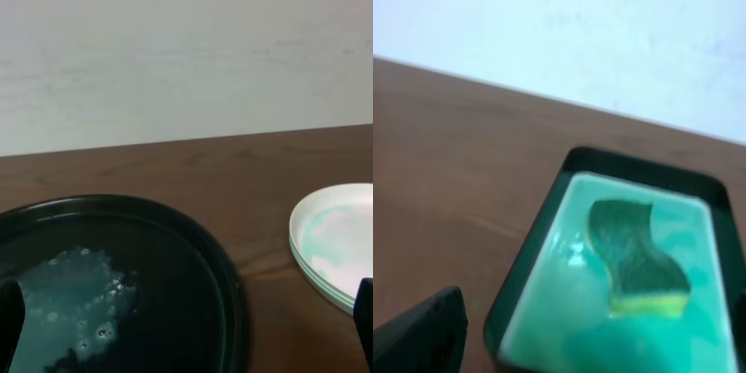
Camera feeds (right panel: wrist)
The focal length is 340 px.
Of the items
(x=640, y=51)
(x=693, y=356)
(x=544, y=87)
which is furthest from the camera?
(x=544, y=87)

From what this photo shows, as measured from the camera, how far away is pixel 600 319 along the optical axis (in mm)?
259

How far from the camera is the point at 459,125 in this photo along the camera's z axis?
1.647 ft

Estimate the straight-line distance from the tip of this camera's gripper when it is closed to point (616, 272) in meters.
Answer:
0.186

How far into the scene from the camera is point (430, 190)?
37.8 cm

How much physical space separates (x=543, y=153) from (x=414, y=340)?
15.66 inches

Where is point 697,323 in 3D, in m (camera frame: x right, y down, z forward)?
(0.113, 0.112, 0.262)

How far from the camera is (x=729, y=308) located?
277 mm

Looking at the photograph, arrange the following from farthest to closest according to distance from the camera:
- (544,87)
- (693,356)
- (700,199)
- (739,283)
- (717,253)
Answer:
(544,87), (700,199), (717,253), (739,283), (693,356)

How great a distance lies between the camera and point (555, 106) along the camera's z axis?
595 mm

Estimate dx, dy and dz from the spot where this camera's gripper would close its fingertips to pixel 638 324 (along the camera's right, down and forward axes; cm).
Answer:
(5.2, 7.5, 16.4)

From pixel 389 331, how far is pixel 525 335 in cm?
19.0

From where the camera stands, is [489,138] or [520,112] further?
[520,112]

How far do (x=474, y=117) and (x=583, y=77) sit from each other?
0.648ft

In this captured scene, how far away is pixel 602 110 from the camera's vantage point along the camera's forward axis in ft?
1.977

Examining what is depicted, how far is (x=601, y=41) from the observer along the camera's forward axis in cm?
54.1

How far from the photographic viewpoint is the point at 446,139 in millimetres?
468

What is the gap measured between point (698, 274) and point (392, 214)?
298 millimetres

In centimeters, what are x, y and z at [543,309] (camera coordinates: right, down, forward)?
(-1.2, 9.5, 26.3)

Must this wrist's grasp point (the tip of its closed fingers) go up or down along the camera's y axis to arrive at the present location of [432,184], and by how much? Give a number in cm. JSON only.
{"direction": "up", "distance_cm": 3.6}

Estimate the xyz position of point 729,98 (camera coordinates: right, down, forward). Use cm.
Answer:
(28.2, -14.7, 52.6)

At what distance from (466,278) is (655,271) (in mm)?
156

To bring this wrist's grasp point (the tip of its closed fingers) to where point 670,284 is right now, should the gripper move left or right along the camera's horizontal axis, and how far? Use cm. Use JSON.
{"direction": "right", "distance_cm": 7.7}

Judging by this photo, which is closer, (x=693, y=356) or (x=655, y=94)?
(x=693, y=356)

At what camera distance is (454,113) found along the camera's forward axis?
0.530 m

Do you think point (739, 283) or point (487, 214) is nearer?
point (739, 283)

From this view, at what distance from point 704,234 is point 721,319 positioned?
105 mm
